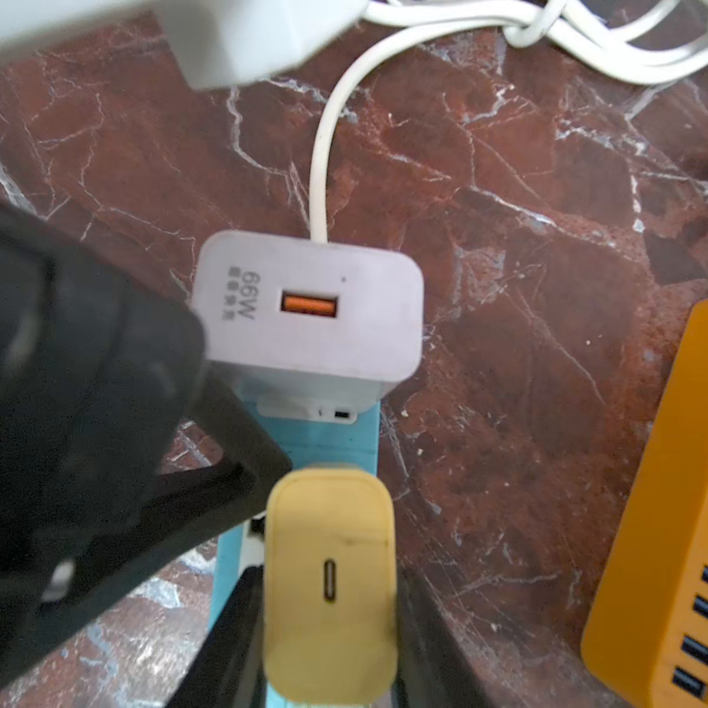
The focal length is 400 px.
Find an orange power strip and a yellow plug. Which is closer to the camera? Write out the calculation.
Orange power strip: at (679, 491), depth ≈ 14.4 cm
Yellow plug: at (327, 551), depth ≈ 8.4 cm
Comparison: 8.4 < 14.4
Answer: yellow plug
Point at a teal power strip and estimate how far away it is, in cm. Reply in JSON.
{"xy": [311, 448], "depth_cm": 12.9}
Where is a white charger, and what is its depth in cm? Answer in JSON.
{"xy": [311, 312], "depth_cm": 8.7}
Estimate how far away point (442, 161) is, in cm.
18.9
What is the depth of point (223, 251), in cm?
8.8
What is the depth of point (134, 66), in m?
0.189
